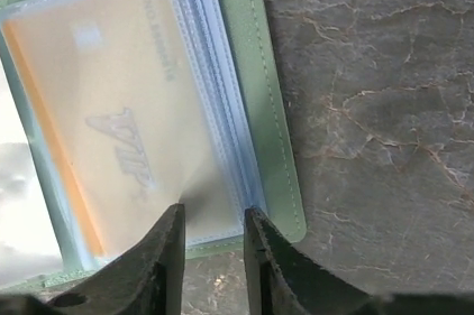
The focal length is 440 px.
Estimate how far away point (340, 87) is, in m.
0.146
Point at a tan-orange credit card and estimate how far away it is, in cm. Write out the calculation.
Location: (100, 53)
Edge pixels: (47, 141), (199, 95)
Apparent size = √((199 - 47)² + (141 - 95)²) = 159 px
True size ≈ 5.5 cm
Depth = focal length × true size / apparent size = 440 × 5.5 / 159 = 15.2 cm
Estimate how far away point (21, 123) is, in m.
0.151
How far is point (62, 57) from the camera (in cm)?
14.4
